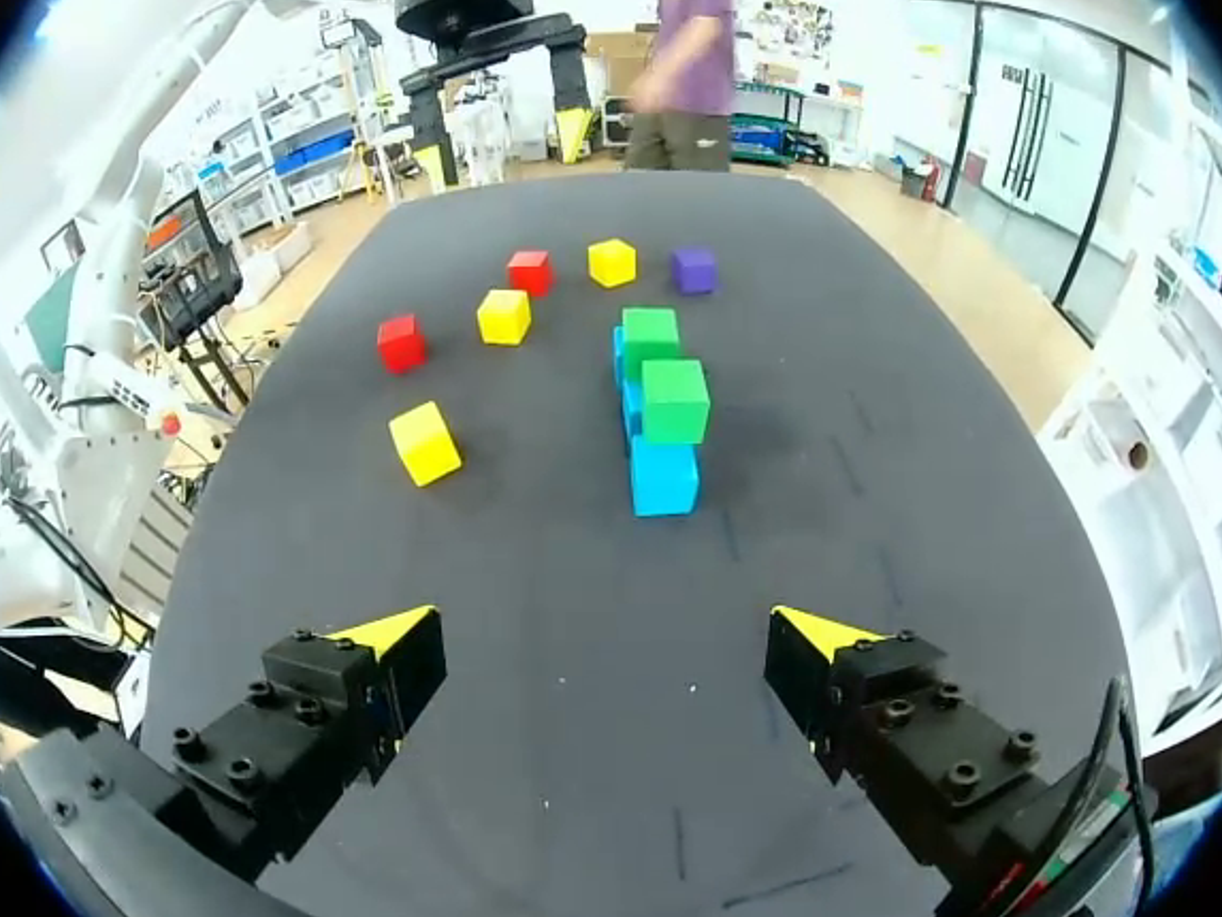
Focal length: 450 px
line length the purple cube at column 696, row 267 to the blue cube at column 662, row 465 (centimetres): 21.1
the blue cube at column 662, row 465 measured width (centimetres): 3.1
